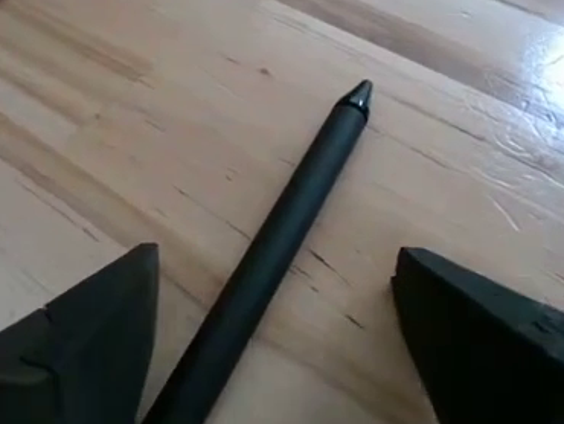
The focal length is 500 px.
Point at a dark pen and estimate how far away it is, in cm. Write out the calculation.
Location: (270, 249)
Endpoints: (240, 262), (280, 284)
Apparent size = sqrt((280 - 240)**2 + (284 - 262)**2) = 46 px
Actual size ~ 1.0 cm
Depth = focal length * actual size / apparent size = 500 * 1.0 / 46 = 10.9 cm
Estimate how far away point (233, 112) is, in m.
0.142
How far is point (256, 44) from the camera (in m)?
0.157
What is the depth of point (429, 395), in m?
0.091
